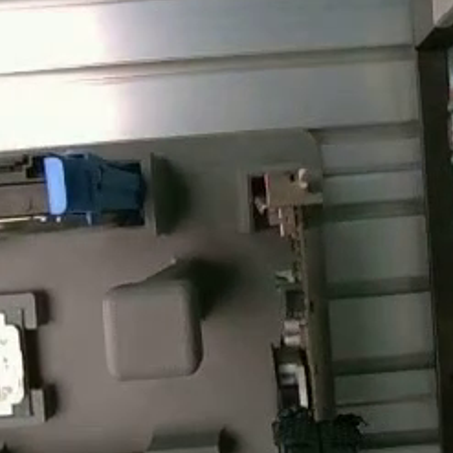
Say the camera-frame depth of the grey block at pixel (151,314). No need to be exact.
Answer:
approx. 224 mm
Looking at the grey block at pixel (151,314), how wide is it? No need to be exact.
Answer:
approx. 30 mm
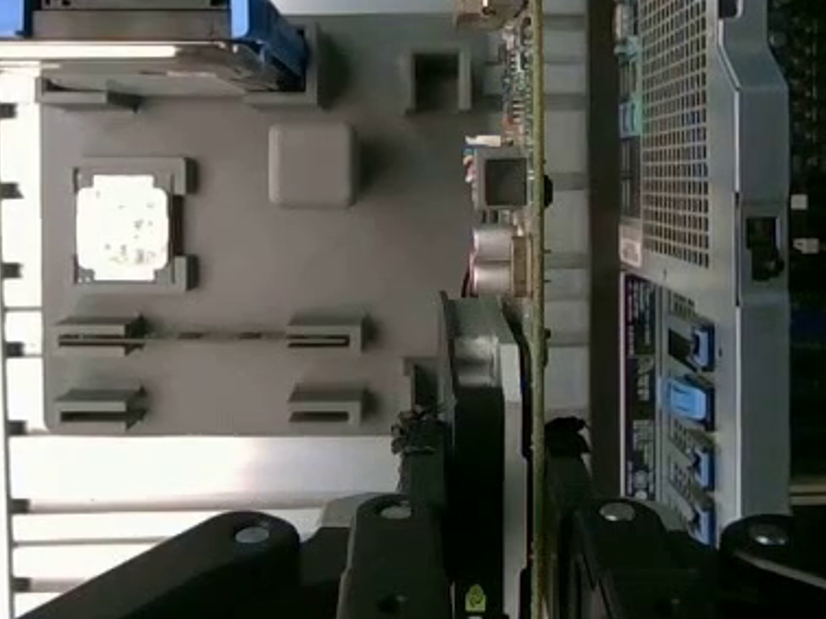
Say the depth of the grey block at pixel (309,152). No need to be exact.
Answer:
approx. 285 mm
